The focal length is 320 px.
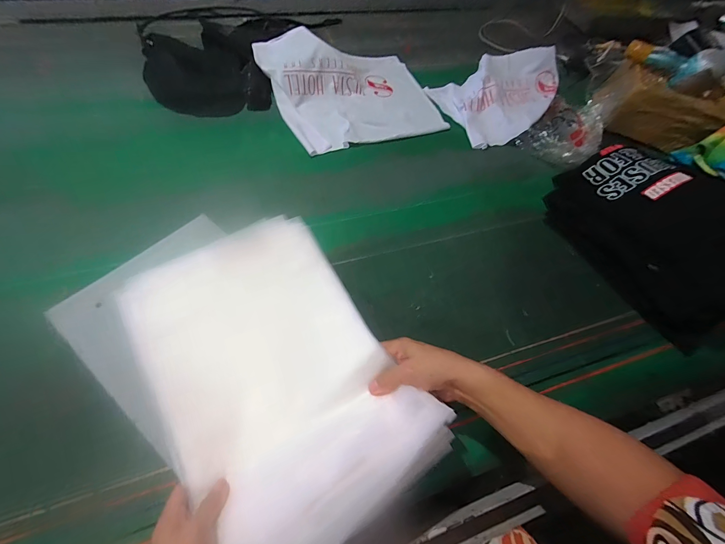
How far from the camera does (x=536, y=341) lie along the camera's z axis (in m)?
0.487

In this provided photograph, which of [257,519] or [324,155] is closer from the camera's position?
[257,519]

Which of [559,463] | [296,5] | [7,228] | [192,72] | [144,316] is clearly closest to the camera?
[559,463]

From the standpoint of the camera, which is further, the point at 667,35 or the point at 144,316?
the point at 667,35

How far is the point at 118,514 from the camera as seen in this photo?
34.7 cm

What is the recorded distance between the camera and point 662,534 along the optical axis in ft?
0.778

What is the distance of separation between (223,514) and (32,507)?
21.8 cm

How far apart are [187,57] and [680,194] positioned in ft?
3.084

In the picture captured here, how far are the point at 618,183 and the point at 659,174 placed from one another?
5.6 cm

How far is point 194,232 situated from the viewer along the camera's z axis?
21.18 inches

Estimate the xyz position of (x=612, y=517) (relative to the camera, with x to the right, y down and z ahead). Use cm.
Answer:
(22.2, 21.7, 28.8)

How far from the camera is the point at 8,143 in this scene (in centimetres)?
63.8

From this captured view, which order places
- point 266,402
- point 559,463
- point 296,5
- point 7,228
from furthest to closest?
1. point 296,5
2. point 7,228
3. point 266,402
4. point 559,463

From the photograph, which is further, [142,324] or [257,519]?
[142,324]

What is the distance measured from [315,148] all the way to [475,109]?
0.380 metres

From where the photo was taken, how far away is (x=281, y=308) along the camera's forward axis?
1.505 ft

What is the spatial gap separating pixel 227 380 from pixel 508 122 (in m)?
0.753

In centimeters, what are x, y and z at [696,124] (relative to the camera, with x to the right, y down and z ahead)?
(69.3, -30.5, 67.3)

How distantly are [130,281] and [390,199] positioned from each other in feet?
1.458

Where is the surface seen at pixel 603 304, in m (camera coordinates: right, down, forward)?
(0.409, 0.056, 0.550)

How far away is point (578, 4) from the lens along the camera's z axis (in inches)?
41.14

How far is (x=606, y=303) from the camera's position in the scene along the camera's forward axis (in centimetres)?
54.9

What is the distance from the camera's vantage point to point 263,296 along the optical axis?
1.554ft
